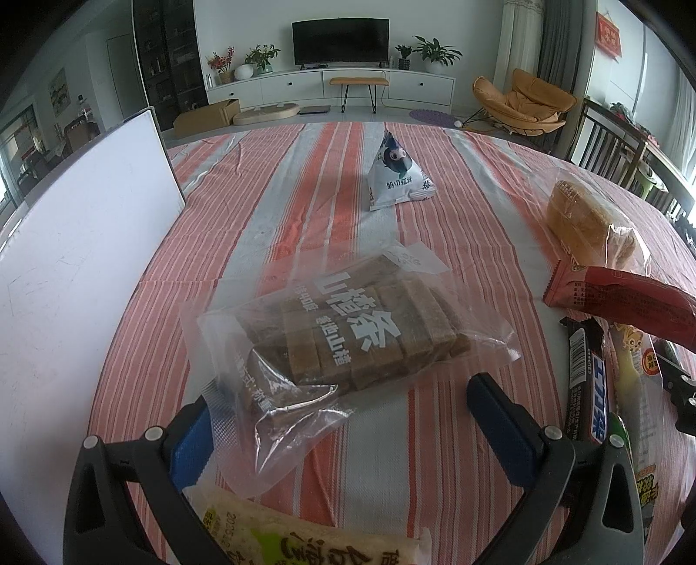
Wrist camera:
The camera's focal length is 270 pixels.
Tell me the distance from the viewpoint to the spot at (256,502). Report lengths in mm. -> 81 mm
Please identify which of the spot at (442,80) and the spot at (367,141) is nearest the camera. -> The spot at (367,141)
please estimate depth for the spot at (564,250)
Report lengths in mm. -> 167 mm
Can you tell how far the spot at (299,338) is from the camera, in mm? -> 100 mm
